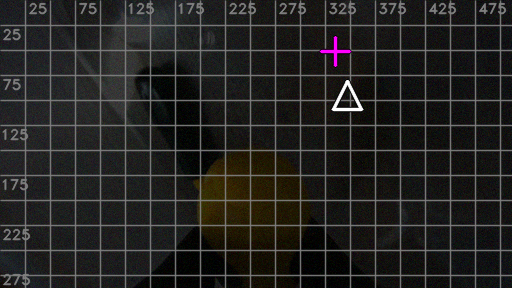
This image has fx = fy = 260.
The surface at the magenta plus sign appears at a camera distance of 148 millimeters.
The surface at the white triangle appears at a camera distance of 157 millimeters.
